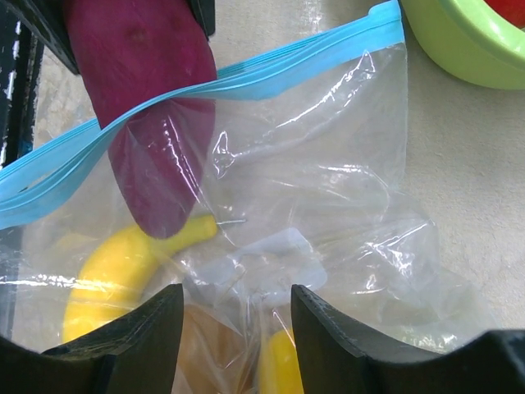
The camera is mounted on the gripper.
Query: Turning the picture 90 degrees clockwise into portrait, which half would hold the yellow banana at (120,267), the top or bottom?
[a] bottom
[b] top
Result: b
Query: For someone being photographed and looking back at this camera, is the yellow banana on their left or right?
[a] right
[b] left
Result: a
